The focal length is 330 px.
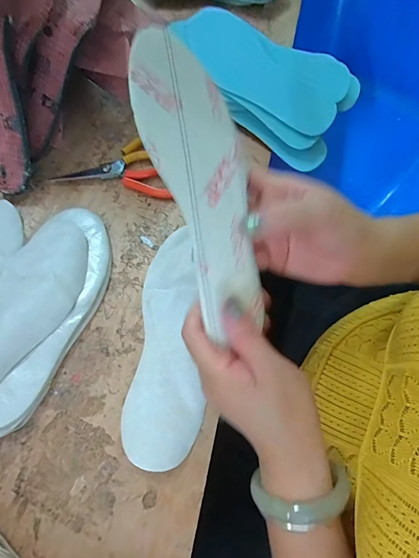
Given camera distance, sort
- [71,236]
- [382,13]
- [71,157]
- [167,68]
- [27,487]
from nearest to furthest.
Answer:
1. [167,68]
2. [27,487]
3. [71,236]
4. [71,157]
5. [382,13]

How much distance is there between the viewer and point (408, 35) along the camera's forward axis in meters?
0.786

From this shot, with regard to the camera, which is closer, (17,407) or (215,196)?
(215,196)

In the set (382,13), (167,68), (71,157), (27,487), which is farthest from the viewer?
(382,13)

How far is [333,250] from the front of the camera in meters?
0.253

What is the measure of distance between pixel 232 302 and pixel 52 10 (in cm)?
37.9

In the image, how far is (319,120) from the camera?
0.400m

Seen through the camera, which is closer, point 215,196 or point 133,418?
point 215,196

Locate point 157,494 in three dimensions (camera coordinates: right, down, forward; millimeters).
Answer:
(-45, 190, 291)

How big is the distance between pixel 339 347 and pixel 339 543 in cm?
16.3

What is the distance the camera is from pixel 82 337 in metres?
0.345

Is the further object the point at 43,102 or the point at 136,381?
the point at 43,102

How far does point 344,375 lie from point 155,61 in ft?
0.971

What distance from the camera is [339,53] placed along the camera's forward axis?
95.8 centimetres

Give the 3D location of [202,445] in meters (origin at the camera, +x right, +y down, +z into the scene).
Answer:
(-0.006, 0.152, 0.302)

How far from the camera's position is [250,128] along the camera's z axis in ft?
1.419

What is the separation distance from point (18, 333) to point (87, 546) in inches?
7.72

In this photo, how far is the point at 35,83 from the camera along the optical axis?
0.397 metres

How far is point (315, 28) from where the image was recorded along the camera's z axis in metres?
0.932

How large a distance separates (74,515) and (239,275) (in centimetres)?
25.3

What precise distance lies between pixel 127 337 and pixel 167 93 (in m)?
0.230

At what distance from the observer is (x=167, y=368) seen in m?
0.324

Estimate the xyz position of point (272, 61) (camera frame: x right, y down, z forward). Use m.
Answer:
(0.076, -0.262, 0.399)
